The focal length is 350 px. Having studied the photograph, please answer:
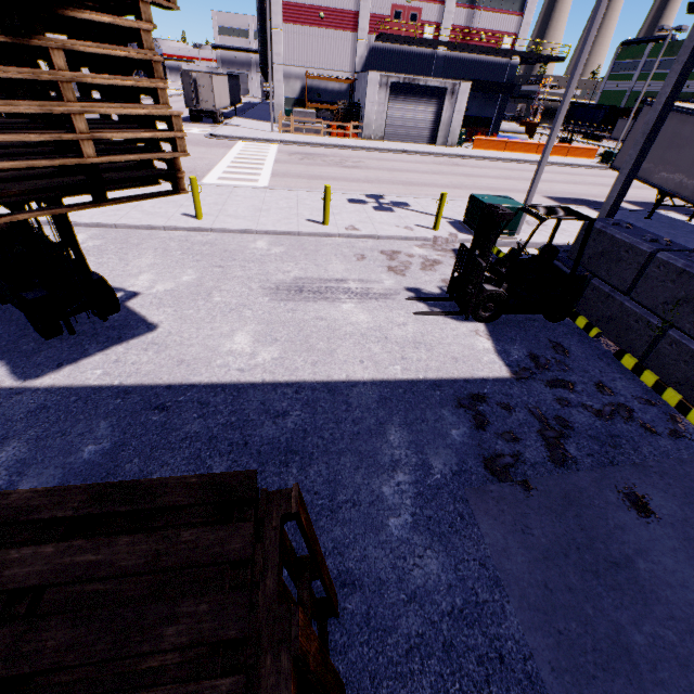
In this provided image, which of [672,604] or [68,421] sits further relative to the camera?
[68,421]

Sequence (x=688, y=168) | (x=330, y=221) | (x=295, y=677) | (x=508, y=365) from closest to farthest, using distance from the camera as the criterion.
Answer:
(x=295, y=677), (x=508, y=365), (x=330, y=221), (x=688, y=168)

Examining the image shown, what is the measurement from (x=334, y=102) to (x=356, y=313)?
125 feet

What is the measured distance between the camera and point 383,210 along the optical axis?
13.2 m

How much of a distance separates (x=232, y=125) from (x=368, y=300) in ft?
108

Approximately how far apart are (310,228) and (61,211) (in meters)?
8.07

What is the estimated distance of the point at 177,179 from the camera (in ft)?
13.6

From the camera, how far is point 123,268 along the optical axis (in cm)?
800

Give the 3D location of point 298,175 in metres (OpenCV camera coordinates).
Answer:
(-2.54, -9.06, 18.30)

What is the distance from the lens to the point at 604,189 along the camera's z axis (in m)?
22.8

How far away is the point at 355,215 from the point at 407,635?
38.9 feet

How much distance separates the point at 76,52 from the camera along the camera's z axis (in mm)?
3238

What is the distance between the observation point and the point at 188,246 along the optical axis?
9305 millimetres

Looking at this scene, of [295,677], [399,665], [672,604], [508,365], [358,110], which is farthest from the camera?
[358,110]

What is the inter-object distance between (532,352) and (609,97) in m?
98.4

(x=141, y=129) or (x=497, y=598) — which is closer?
(x=497, y=598)

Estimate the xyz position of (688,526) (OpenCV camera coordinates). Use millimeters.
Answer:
(3636, 1913, 3699)

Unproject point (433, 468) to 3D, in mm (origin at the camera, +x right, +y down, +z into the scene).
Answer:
(1090, 1542, 4387)

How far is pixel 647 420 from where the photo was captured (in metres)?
5.43

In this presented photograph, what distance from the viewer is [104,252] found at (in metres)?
8.60

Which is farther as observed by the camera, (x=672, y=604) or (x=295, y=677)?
(x=672, y=604)

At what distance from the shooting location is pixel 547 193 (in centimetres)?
1998

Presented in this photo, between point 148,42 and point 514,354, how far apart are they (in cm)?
677
